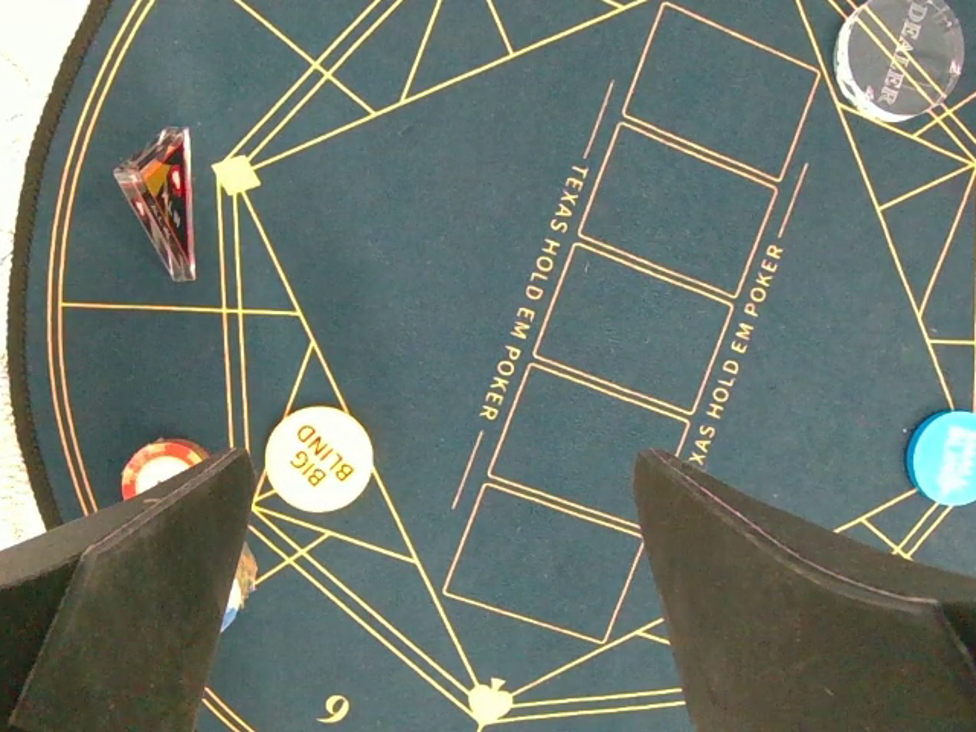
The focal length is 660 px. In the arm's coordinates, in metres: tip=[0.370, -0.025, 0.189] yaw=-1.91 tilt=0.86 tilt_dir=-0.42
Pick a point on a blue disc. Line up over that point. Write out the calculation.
Blue disc: at (953, 450)
Going straight down, the gripper lands at: (418, 405)
Gap right in the picture ≈ 0.280 m
Gap up in the picture ≈ -0.025 m
Picture right, in the arm's axes = (cos(yaw), sin(yaw)) = (cos(-1.91), sin(-1.91)) = (-0.333, -0.943)
Picture up, in the arm's axes = (-sin(yaw), cos(yaw)) = (0.943, -0.333)
Move = gap right × picture right + gap up × picture up = 0.280 × (-0.333, -0.943) + (-0.025) × (0.943, -0.333) = (-0.117, -0.256) m
New position = tip + move = (0.370, -0.025) + (-0.117, -0.256) = (0.253, -0.281) m
Distance to move = √((-0.117)² + (-0.256)²) = 0.281 m
Already lined up (within 0.02 m)? 0.281 ≥ 0.02, so no
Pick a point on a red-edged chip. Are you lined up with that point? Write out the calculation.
Red-edged chip: at (168, 456)
Going straight down, the gripper lands at: (418, 405)
Gap right in the picture ≈ -0.114 m
Gap up in the picture ≈ -0.022 m
Picture right, in the arm's axes = (cos(yaw), sin(yaw)) = (cos(-1.91), sin(-1.91)) = (-0.333, -0.943)
Picture up, in the arm's axes = (-sin(yaw), cos(yaw)) = (0.943, -0.333)
Move = gap right × picture right + gap up × picture up = -0.114 × (-0.333, -0.943) + (-0.022) × (0.943, -0.333) = (0.017, 0.115) m
New position = tip + move = (0.370, -0.025) + (0.017, 0.115) = (0.387, 0.090) m
Distance to move = √(0.017² + 0.115²) = 0.116 m
Lined up (within 0.02 m)? 0.116 ≥ 0.02, so no
